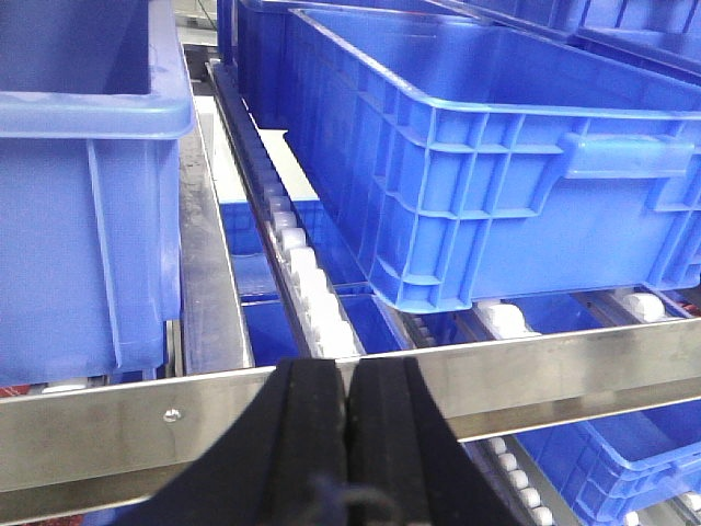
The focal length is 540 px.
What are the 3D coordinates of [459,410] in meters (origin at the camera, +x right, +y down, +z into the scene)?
(0.087, 0.124, 0.383)

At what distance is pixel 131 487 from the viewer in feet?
1.018

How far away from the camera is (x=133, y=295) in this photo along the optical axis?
29.1 cm

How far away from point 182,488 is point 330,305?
347mm

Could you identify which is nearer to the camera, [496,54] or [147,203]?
[147,203]

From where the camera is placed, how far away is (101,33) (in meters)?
0.593

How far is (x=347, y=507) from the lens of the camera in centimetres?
7.4

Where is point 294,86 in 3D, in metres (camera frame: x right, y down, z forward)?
(-0.050, -0.177, 0.639)

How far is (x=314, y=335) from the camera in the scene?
392mm

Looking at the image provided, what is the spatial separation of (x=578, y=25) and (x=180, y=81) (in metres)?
0.740

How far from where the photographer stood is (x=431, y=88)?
776 mm

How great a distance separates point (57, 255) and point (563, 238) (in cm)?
35.3

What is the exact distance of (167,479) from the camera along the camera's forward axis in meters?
0.320

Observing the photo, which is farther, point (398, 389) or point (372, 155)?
point (372, 155)

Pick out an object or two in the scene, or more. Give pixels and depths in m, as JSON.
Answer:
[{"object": "steel shelf rail", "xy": [571, 378], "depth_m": 0.402}, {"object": "large blue crate", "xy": [492, 153], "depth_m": 0.362}]

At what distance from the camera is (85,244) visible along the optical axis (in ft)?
0.884

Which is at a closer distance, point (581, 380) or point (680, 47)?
point (581, 380)

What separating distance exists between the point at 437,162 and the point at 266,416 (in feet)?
0.948
